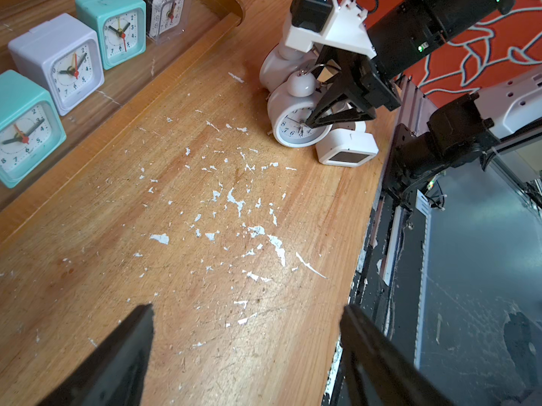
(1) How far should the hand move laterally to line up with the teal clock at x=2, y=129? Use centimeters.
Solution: Lining my fingers up with the teal clock at x=2, y=129 takes a sideways move of 16 cm to the left.
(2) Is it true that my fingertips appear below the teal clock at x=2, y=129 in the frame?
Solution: Yes.
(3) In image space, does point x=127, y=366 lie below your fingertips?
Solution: Yes.
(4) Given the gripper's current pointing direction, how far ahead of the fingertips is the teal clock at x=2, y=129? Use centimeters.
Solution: Ignoring sideways offset, the teal clock at x=2, y=129 is ahead of the fingertips along the tool axis by 10 cm.
